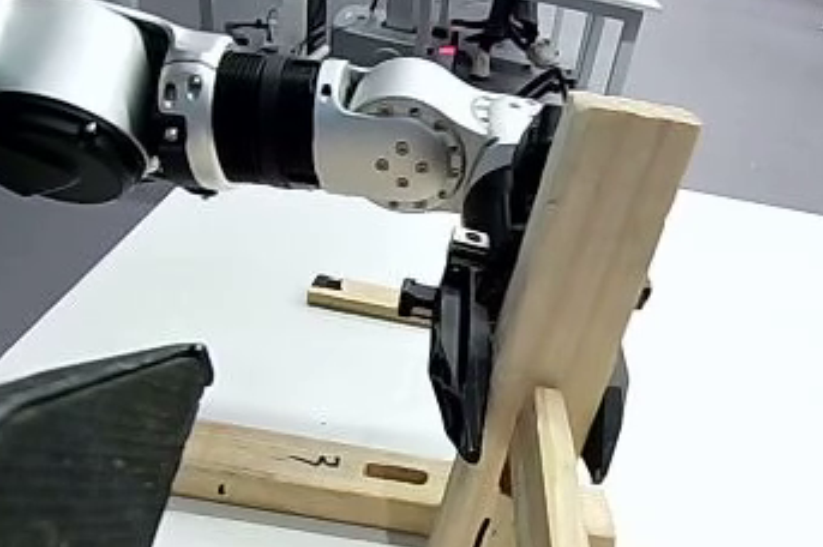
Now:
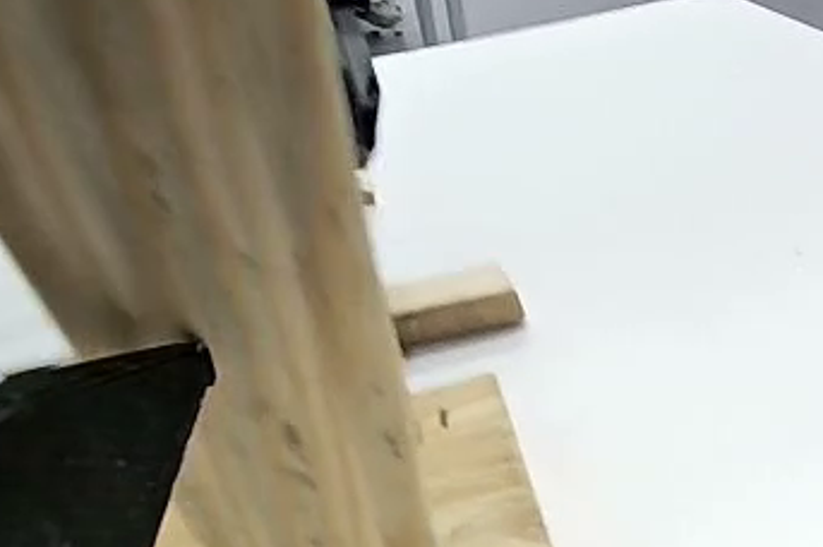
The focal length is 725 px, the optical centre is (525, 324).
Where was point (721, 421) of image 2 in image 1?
out of view
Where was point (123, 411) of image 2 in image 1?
on the gripper
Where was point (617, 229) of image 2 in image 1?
[719, 479]
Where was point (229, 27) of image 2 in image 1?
moved
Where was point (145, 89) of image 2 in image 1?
moved
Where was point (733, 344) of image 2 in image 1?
out of view
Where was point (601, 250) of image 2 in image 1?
[697, 500]
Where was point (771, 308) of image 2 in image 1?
out of view
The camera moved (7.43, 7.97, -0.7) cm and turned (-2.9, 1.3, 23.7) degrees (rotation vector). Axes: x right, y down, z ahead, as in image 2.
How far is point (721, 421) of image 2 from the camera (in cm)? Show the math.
Same point in image 1: out of view, so can't triangulate
Estimated depth ≈ 31.5 cm
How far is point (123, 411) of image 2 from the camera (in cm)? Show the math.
Same point in image 1: it moves with the camera, so can't triangulate
Estimated depth ≈ 8.0 cm
